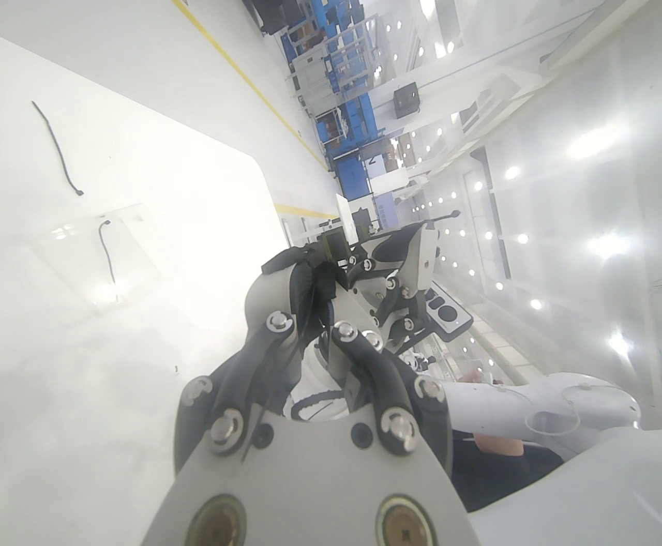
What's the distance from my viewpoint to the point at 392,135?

The depth is 5.259 metres.

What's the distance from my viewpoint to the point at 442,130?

The depth is 5.581 metres.

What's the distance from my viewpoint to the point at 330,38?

The depth is 4.124 metres.

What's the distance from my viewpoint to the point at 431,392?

The depth is 0.072 metres.

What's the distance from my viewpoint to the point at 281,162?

The depth is 2.933 metres.

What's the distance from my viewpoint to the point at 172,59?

The depth is 1.499 metres.

